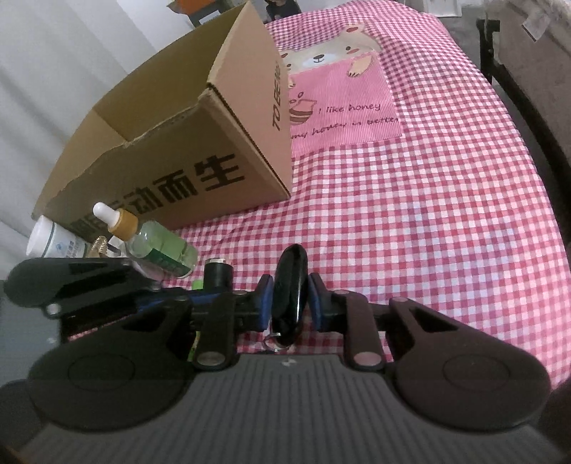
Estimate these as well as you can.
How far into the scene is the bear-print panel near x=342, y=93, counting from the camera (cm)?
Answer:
About 25 cm
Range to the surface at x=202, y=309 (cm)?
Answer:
About 9 cm
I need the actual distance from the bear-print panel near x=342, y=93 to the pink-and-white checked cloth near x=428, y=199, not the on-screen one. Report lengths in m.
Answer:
About 0.15 m
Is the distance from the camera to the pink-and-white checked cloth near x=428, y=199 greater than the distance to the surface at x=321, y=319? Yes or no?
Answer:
Yes
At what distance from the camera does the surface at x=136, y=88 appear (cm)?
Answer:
About 32 cm
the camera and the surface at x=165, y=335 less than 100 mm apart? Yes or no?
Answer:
Yes
